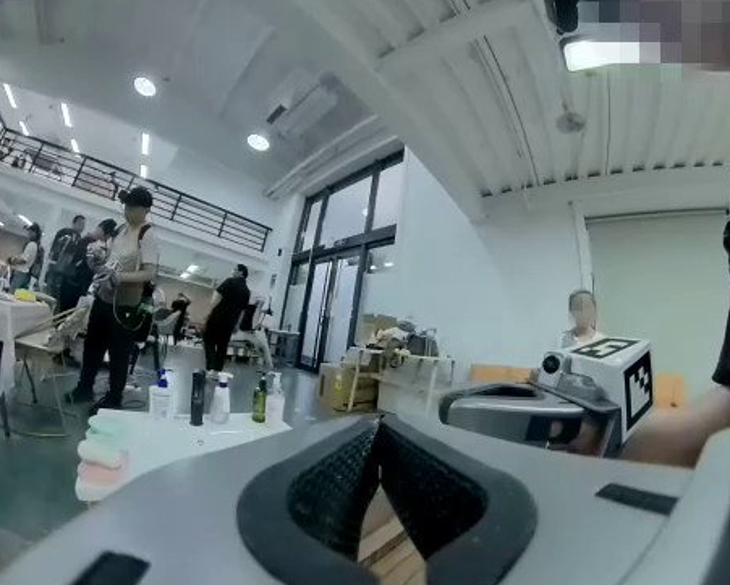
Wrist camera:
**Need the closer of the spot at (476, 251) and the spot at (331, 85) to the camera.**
The spot at (476, 251).

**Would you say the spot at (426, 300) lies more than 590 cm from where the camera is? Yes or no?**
No.

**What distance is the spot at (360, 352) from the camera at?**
About 270 cm.

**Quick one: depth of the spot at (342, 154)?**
About 478 cm.

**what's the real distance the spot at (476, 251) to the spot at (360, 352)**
About 171 cm.

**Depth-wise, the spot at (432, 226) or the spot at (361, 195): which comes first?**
The spot at (432, 226).

